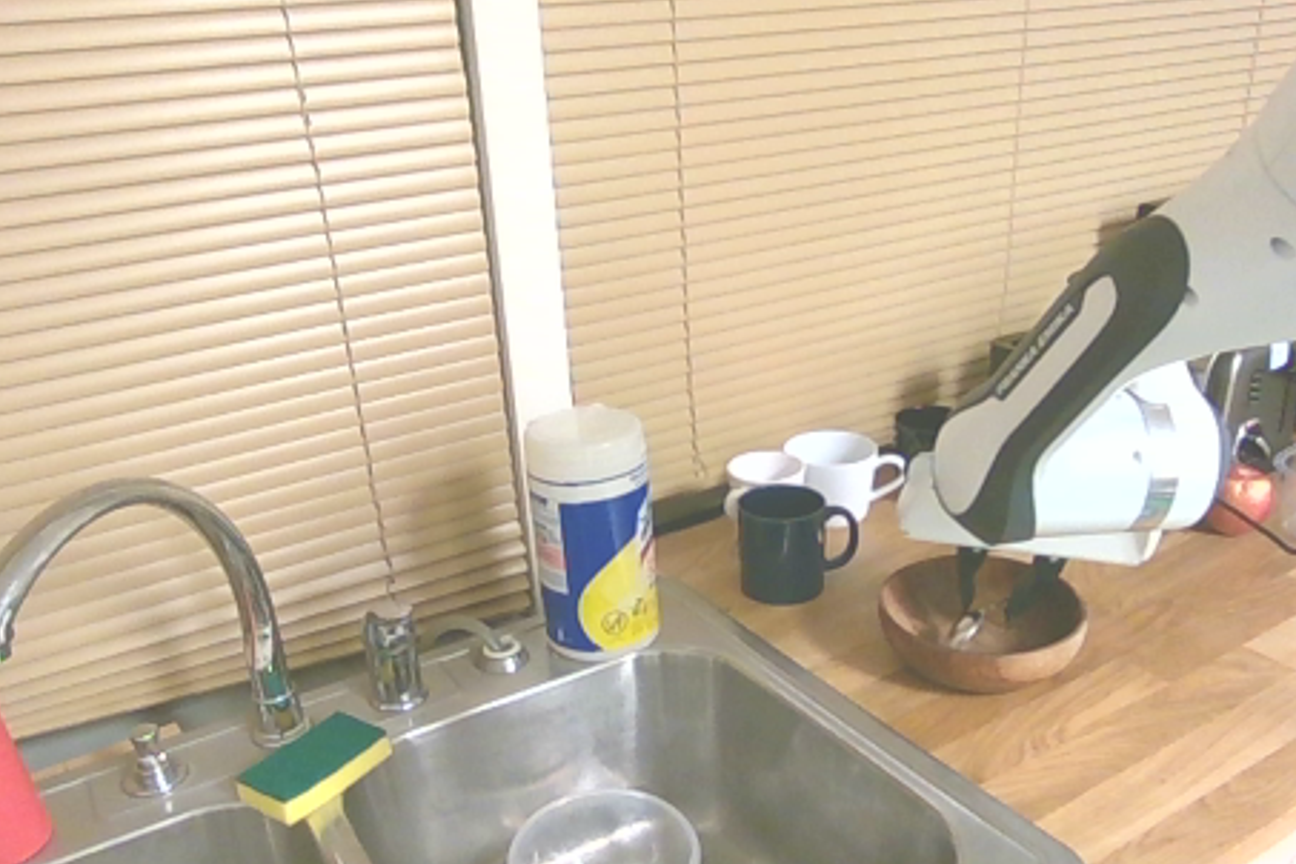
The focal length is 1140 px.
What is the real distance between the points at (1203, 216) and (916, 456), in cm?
34.9
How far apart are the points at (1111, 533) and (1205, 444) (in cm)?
7.6
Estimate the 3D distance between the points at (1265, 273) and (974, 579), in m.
0.46
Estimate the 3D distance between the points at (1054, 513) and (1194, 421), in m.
0.10
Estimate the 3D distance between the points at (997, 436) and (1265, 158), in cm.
21.5
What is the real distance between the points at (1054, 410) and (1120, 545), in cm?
31.2
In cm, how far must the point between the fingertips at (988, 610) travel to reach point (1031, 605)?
4.1
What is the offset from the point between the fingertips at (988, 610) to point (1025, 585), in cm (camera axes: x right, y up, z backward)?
2.0, 2.5, 3.5
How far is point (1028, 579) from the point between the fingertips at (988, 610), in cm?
5.6
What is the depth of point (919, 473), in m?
0.88
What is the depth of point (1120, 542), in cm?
88.3
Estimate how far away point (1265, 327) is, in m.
0.54
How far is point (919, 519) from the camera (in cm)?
89.9
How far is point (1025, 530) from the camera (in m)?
0.70
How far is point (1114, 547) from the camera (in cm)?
88.9
